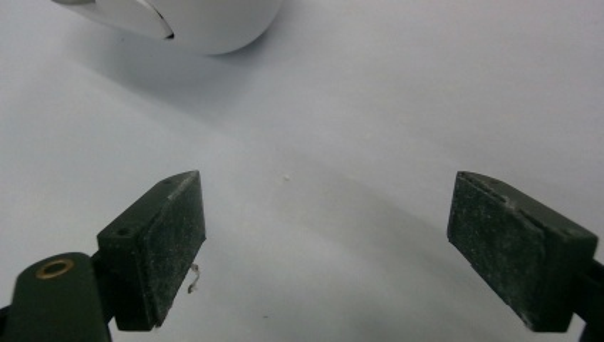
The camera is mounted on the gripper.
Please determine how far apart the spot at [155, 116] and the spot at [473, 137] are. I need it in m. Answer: roughly 0.159 m
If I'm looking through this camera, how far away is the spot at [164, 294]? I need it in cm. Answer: roughly 7.1 cm
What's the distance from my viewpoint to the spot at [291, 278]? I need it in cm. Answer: roughly 13.0 cm
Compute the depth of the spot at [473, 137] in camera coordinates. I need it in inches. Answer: roughly 5.3 in
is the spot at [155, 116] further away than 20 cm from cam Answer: no
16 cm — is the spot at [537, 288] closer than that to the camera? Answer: yes
